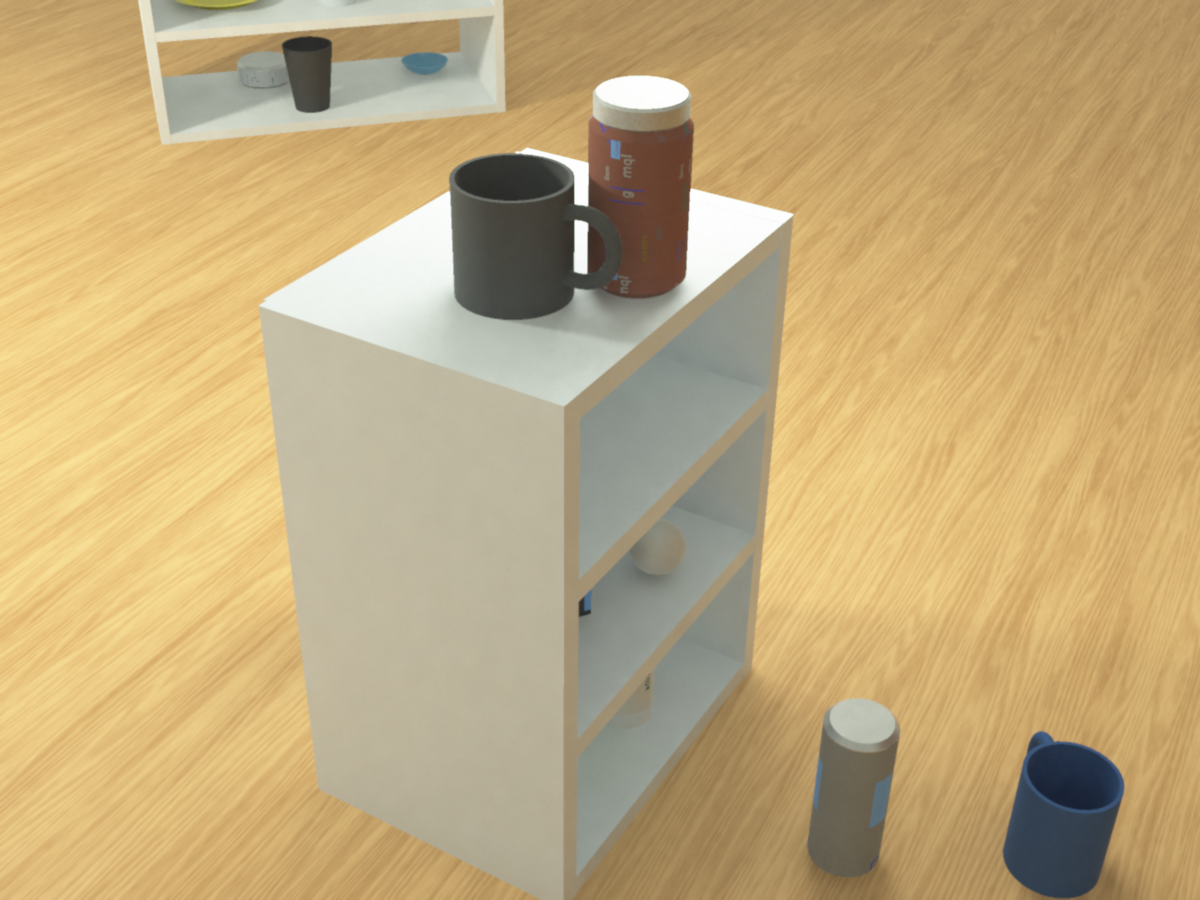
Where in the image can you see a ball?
(659, 548)

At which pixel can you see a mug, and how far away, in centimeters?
(521,237), 89.5 centimeters

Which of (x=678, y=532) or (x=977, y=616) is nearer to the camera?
(x=678, y=532)

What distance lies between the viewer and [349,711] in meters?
1.093

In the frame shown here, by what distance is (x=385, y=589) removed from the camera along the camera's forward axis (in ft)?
3.290

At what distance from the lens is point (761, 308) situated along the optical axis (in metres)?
1.090

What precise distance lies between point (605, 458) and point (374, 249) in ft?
0.692

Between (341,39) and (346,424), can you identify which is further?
(341,39)

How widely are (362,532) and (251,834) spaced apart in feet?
0.955

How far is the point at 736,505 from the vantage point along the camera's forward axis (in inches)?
46.86

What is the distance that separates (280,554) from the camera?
4.636 ft

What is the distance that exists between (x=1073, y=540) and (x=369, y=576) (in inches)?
29.68

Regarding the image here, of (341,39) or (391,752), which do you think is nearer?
(391,752)

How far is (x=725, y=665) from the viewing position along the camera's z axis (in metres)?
1.266

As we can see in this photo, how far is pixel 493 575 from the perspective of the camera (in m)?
0.939

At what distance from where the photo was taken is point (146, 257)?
1.930 meters

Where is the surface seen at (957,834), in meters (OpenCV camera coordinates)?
(0.269, 0.290, 1.136)

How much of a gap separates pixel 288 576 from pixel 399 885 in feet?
1.262

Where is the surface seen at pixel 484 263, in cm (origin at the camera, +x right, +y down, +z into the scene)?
(-6.9, -11.2, 90.7)
